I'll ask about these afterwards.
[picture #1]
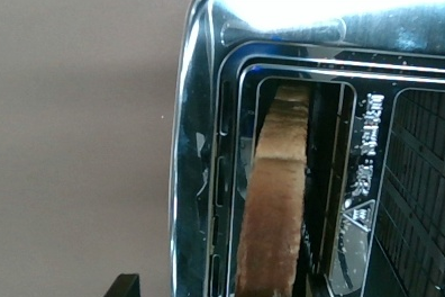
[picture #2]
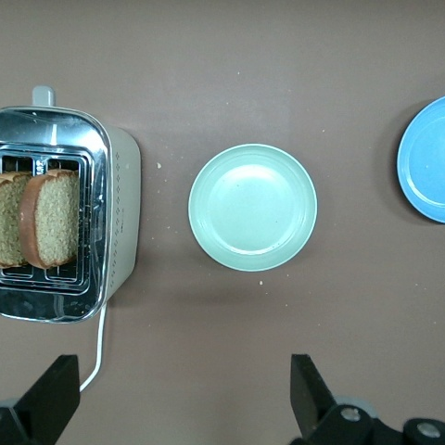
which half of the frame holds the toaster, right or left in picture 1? Right
